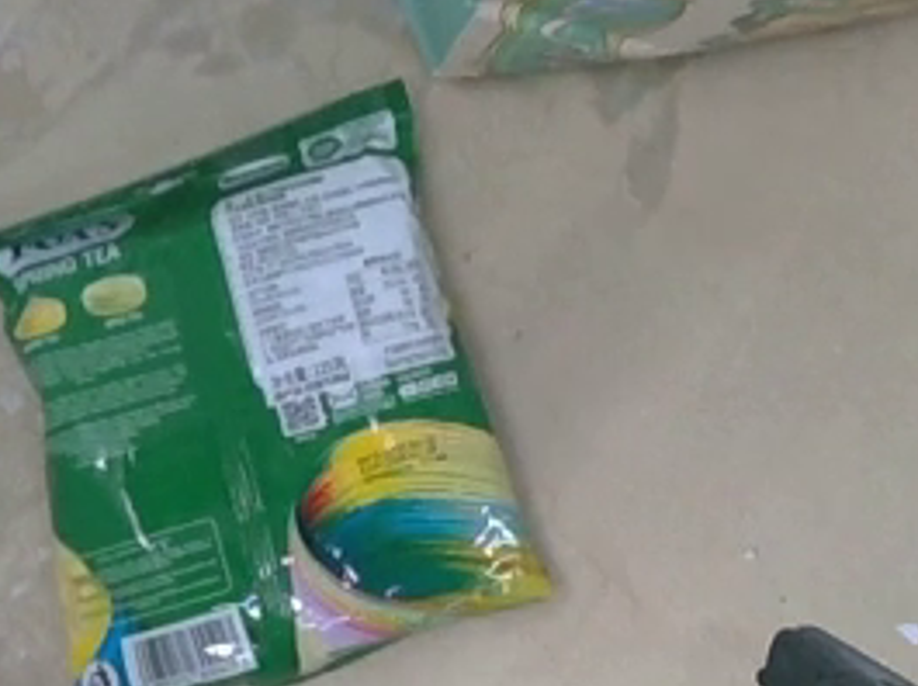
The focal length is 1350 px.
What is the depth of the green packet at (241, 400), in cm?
38.4
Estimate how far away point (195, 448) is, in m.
0.372
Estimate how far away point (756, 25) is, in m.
0.353
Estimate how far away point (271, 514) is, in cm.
36.8
